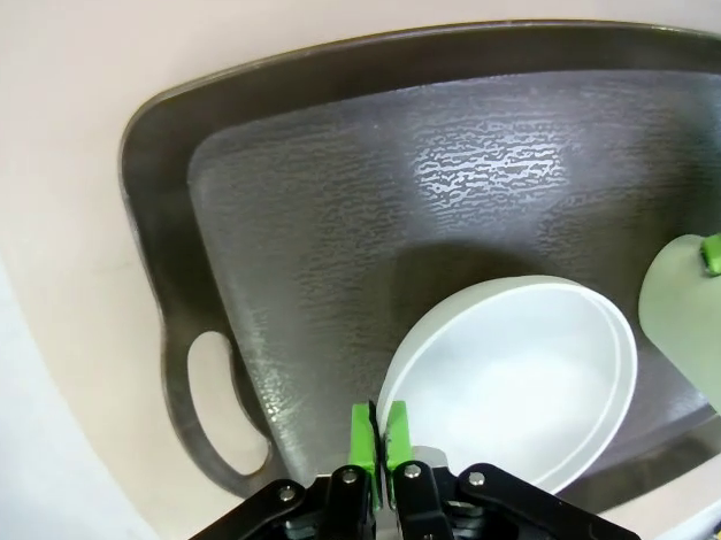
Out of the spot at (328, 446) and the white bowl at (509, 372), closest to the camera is the white bowl at (509, 372).
